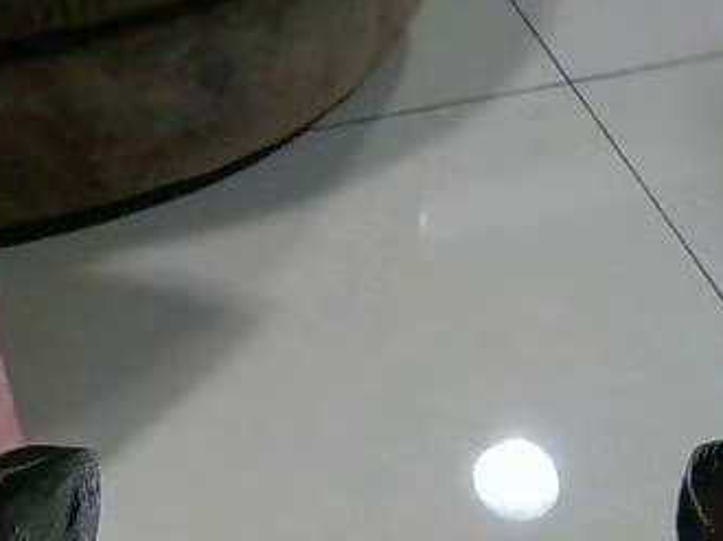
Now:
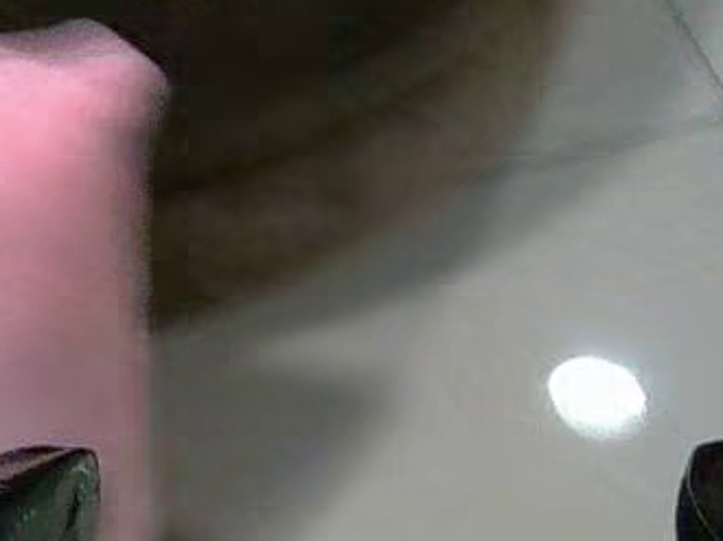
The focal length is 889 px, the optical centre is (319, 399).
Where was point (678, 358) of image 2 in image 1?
[520, 253]
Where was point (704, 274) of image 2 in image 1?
[542, 192]
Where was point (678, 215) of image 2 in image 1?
[519, 150]
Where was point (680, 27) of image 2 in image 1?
[521, 20]
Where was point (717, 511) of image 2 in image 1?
on the gripper
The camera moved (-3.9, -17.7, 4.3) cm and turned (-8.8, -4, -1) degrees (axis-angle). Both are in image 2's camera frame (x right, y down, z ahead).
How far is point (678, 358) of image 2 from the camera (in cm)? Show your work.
Match in image 1: (520, 253)
Lens distortion: small
Corrected for the turn = (520, 253) rotated by (8.8, 4, 1) degrees = (600, 108)
Shift in y = 108 − 358 = -250 px
Pixels from centre = 108 − 399 = -291 px
Depth = (focal length × move down − pixels from centre × move ahead) ÷ shift = (889 × (-17.7) − (-291) × 4.3) ÷ (-250) = (-15735.3 − (-1251.3)) ÷ (-250) = -14484 ÷ (-250) = 57.9 cm
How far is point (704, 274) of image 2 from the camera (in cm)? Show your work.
Match in image 1: (542, 192)
Lens distortion: small
Corrected for the turn = (542, 192) rotated by (8.8, 4, 1) degrees = (628, 40)
Shift in y = 40 − 274 = -234 px
Pixels from centre = 40 − 399 = -359 px
Depth = (focal length × move down − pixels from centre × move ahead) ÷ shift = (889 × (-17.7) − (-359) × 4.3) ÷ (-234) = (-15735.3 − (-1543.7)) ÷ (-234) = -14191.6 ÷ (-234) = 60.6 cm
